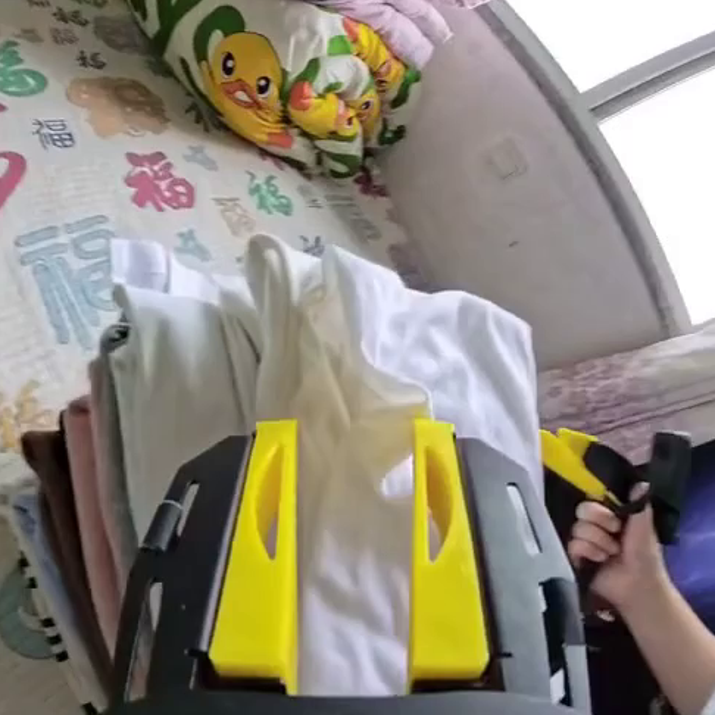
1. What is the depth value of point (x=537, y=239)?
About 0.937m
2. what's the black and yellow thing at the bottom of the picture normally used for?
gripping and picking things up
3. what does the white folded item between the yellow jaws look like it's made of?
it looks like it's made of soft fabric.
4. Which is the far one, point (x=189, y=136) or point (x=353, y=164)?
Point (x=353, y=164)
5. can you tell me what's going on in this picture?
a black and yellow gripper is at a row of folded clothes on a bed with a colorful chinese character print, with a duck-print bundle near the wall and someone's hand holding another device on the right.
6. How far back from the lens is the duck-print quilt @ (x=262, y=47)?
About 0.529m
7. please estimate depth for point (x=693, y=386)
About 0.644m
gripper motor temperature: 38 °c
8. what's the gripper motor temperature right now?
38 °c
